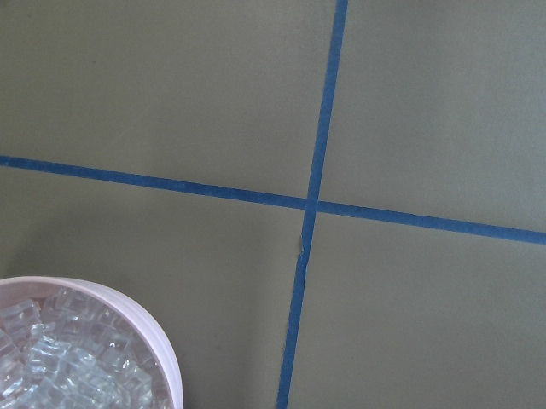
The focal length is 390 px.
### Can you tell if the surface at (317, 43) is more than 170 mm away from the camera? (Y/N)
Y

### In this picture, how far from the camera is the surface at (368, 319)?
347 mm

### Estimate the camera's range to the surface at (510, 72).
341 mm

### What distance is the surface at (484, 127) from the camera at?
342 mm

